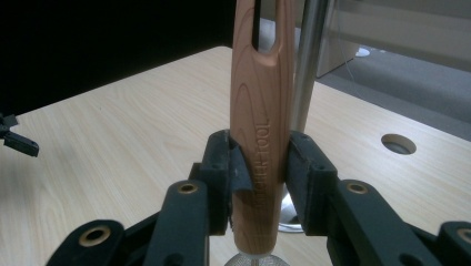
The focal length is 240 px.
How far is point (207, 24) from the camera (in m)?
1.292
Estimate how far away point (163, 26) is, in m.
1.087
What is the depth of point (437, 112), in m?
1.522
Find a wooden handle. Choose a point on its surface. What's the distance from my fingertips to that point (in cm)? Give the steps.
Where the fingertips would meet: at (254, 146), depth ≈ 11.2 cm
Wooden handle: at (264, 111), depth ≈ 8.5 cm
Ahead = object depth - fingertip depth = 8.5 - 11.2 = -2.7 cm
Right of the fingertips ≈ 0.2 cm
Down from the fingertips ≈ -1.4 cm
Total distance = sqrt(ahead^2 + right^2 + down^2) = sqrt((-2.7)^2 + 0.2^2 + (-1.4)^2) = 3.0 cm
